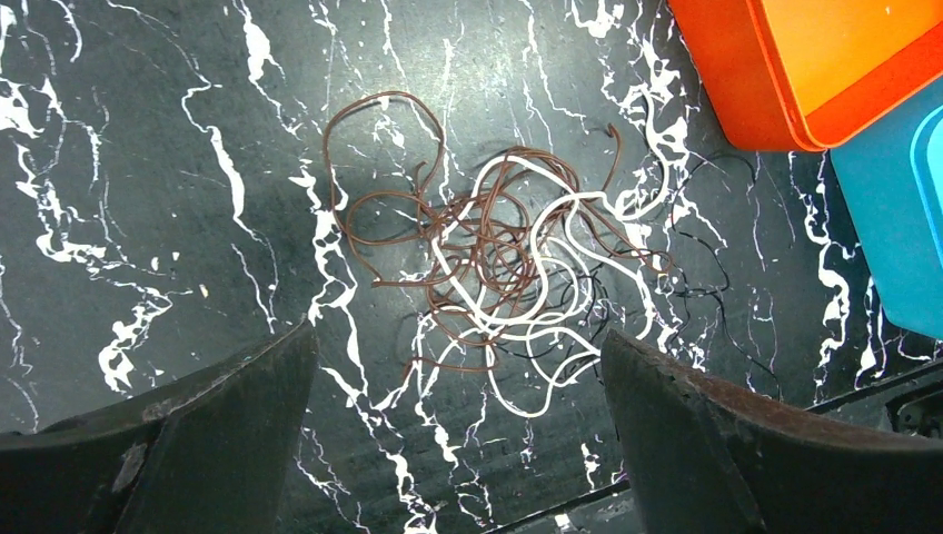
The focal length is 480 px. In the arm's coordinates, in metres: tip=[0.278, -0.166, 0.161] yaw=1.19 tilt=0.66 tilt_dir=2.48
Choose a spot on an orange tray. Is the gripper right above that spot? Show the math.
Orange tray: at (810, 63)
Where the gripper would land: (407, 243)
Error right in the picture ≈ 0.258 m
Error up in the picture ≈ 0.109 m
Picture right, in the arm's axes = (cos(yaw), sin(yaw)) = (cos(1.19), sin(1.19)) = (0.372, 0.928)
Picture up, in the arm's axes = (-sin(yaw), cos(yaw)) = (-0.928, 0.372)
Move = error right · picture right + error up · picture up = 0.258 · (0.372, 0.928) + 0.109 · (-0.928, 0.372) = (-0.005, 0.280) m
Goal = tip + move = (0.278, -0.166) + (-0.005, 0.280) = (0.273, 0.114) m
Length of the move = √((-0.005)² + 0.280²) = 0.280 m
Lined up (within 0.02 m)? 0.280 ≥ 0.02, so no
